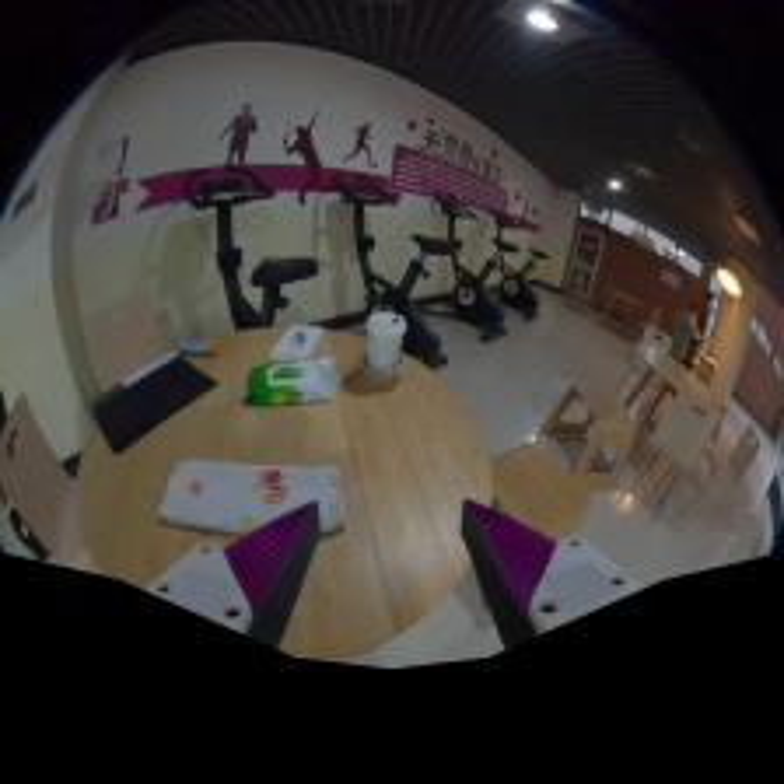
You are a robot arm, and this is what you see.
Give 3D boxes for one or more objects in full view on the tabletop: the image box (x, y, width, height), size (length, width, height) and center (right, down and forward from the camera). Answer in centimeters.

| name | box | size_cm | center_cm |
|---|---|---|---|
| white folded towel | [158, 462, 185, 74] | [29.7, 11.6, 2.4] | [-22.3, 16.0, 40.8] |

